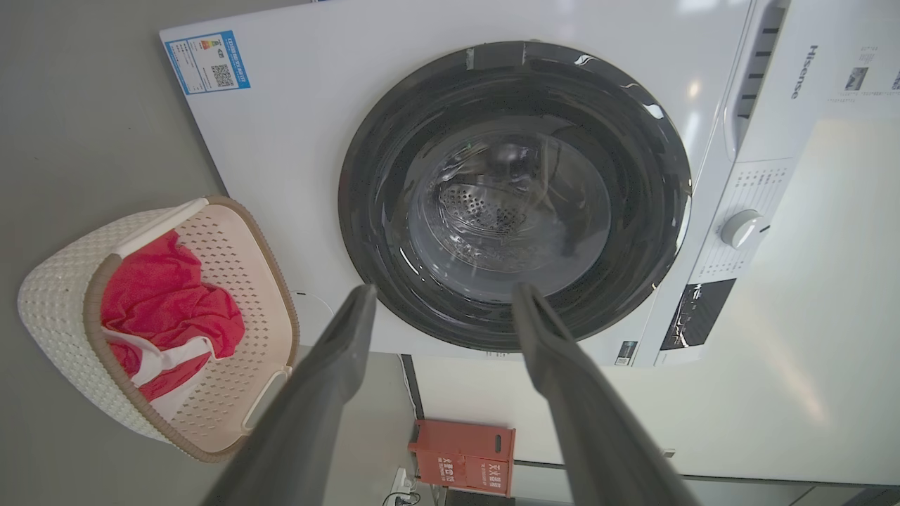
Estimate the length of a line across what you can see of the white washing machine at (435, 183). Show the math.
Actual span: about 89.3 cm
Edge pixels: (224, 183), (786, 183)
Apparent span = 786 - 224 = 562 px
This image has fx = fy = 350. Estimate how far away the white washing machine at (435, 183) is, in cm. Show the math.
Depth = focal length * actual span / apparent span = 350 * 89.3 / 562 = 55.6 cm
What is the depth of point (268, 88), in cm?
49.7
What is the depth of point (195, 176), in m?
0.567
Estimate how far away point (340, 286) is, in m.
0.681
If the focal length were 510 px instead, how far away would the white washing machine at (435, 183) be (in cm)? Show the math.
Depth = focal length * actual span / apparent span = 510 * 89.3 / 562 = 81.0 cm
